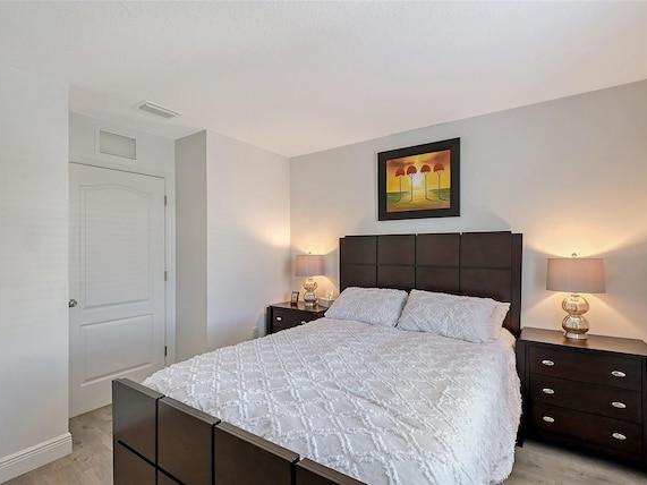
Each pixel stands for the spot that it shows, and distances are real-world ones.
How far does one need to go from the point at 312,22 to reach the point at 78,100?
6.64 feet

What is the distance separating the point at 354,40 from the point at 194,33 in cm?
86

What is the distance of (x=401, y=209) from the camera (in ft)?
11.1

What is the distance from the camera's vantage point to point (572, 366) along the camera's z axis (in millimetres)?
2198

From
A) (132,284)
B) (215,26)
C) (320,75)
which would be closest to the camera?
(215,26)

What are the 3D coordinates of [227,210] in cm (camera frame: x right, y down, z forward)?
(-98, -33, 347)

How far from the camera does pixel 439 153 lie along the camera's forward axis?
10.3 ft

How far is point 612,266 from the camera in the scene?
2418 millimetres

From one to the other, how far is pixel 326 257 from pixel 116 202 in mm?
2153

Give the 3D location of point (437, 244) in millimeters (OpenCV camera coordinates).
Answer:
(1053, 17, 3102)

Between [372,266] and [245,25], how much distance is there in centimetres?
238

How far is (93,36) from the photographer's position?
1847 mm

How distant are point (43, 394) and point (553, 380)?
339 cm

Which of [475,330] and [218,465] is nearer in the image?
[218,465]

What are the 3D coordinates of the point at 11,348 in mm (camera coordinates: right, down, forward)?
(-1926, 656, 2123)

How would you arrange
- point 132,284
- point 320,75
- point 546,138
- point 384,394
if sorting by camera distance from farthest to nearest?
point 132,284 → point 546,138 → point 320,75 → point 384,394

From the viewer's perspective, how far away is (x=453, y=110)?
9.30 feet

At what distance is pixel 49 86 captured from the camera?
2.31 meters

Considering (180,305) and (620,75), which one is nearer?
(620,75)

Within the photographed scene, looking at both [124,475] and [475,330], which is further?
[475,330]

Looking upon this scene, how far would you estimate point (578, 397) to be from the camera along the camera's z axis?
2177mm

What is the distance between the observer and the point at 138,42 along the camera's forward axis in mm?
1893

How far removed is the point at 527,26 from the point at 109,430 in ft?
12.5
